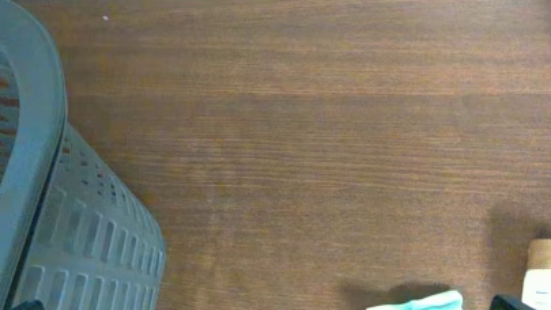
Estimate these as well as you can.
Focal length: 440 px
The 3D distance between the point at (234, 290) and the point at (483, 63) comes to 13.7 inches.
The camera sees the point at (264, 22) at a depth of 20.8 inches.
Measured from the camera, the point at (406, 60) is 19.1 inches away.
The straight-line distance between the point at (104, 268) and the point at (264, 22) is 13.8 inches.
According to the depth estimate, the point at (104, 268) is 11.2 inches from the camera.
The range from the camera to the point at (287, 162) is 18.1 inches.
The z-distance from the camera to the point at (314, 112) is 18.8 inches.
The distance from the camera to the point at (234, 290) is 16.5 inches.
